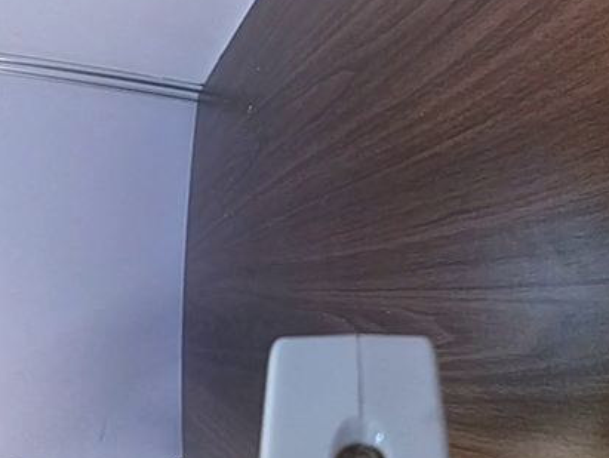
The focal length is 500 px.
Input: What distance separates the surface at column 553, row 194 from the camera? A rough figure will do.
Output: approx. 18 centimeters
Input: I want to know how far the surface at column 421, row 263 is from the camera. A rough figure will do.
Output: approx. 26 centimeters
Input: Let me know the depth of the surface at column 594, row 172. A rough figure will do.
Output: approx. 17 centimeters
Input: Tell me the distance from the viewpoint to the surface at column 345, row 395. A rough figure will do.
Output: approx. 8 centimeters
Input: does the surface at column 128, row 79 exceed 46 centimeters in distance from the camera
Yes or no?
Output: yes
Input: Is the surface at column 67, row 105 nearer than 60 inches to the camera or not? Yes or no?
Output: yes
